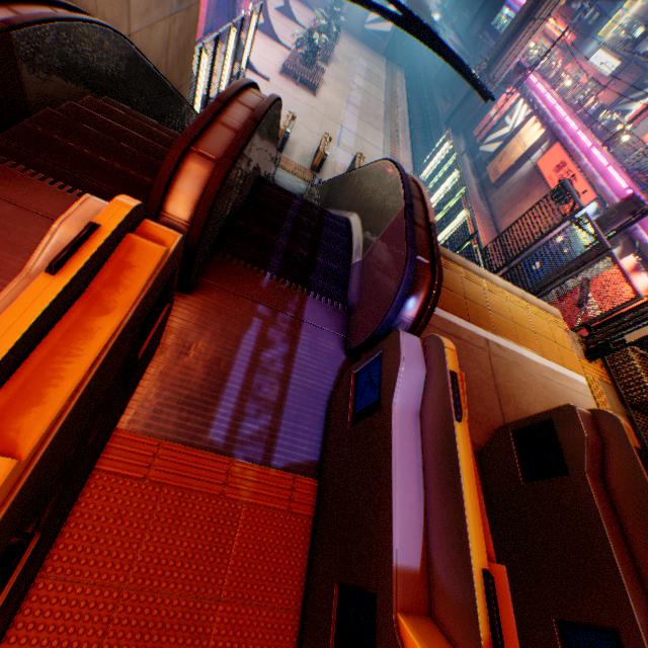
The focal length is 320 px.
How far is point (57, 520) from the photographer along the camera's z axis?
1.56 metres

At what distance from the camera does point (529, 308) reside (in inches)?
221

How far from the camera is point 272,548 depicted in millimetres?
2113

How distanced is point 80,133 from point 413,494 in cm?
427

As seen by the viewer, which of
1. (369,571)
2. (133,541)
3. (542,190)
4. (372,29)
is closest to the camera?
(369,571)

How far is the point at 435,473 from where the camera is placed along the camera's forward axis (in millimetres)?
1701

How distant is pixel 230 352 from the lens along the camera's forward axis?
269 cm

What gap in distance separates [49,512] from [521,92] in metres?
37.2

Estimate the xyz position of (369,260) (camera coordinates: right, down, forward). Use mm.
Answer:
(503, -706, 3617)

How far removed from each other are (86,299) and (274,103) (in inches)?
121

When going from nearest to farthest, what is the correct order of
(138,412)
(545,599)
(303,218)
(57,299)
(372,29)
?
(57,299)
(138,412)
(545,599)
(303,218)
(372,29)

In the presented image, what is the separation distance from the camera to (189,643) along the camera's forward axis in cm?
172

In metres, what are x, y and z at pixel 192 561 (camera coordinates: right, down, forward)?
(-0.77, 1.39, 1.90)

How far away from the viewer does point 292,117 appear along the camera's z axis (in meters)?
16.3

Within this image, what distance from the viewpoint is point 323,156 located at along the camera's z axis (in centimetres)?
1609

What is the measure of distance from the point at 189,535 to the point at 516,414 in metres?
3.76

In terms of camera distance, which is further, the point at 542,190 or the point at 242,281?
the point at 542,190

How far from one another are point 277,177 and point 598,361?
13968mm

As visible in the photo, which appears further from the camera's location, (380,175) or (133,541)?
(380,175)

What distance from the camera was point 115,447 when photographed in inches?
79.7

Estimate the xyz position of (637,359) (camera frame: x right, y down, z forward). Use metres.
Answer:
(5.31, 0.61, 5.49)

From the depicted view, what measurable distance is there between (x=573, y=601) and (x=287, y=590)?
1952 millimetres
